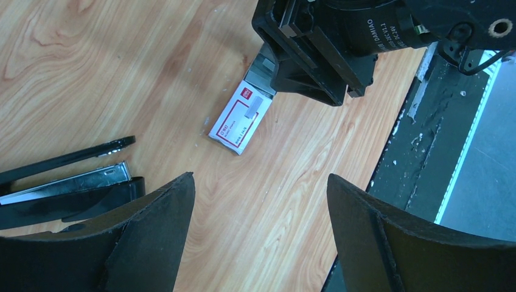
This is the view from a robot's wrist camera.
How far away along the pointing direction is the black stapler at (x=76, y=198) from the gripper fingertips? I'd say 0.9 in.
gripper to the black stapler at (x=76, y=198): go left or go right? I'm going with left.
